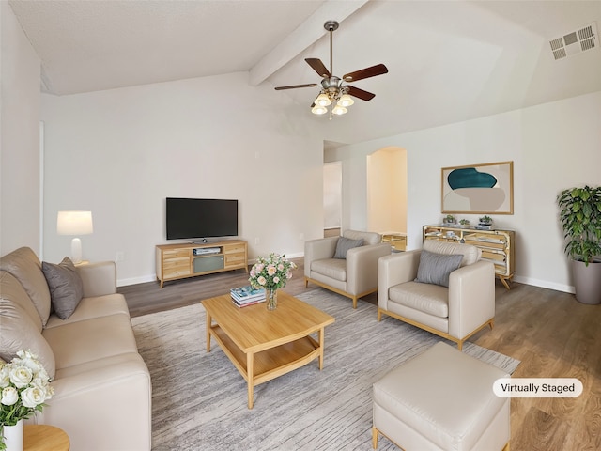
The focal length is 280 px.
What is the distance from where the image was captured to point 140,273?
4.42 meters

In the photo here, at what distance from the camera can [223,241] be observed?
5.14 metres

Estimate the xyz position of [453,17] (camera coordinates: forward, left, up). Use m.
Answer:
(3.18, -1.71, 2.33)

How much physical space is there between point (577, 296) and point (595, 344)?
1.35m

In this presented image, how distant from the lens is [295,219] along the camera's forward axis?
621cm

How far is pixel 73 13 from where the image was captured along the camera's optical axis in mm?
2148

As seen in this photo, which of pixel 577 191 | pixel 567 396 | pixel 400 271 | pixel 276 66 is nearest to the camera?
pixel 567 396

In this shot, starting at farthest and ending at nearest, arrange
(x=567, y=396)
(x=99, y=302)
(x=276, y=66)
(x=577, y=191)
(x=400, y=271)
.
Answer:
(x=276, y=66) → (x=577, y=191) → (x=400, y=271) → (x=99, y=302) → (x=567, y=396)

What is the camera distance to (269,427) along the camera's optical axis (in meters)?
1.66

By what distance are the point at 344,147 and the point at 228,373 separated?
634 cm

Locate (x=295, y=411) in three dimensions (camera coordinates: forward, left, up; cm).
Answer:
(179, 3, -117)

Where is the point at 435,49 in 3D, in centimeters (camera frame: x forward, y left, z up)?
(373, -177, 232)

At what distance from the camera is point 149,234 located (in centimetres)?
446

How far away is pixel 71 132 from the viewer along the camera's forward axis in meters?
3.78

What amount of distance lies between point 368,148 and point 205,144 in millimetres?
3732

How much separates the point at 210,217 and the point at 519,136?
16.6ft

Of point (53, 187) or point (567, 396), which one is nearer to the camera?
point (567, 396)

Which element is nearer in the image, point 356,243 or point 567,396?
point 567,396

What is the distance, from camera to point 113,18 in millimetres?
2328

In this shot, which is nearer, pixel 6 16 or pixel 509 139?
pixel 6 16

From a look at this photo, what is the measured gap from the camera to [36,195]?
109 inches

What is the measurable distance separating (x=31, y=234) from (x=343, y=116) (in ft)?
18.1

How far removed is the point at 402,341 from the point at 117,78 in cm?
453
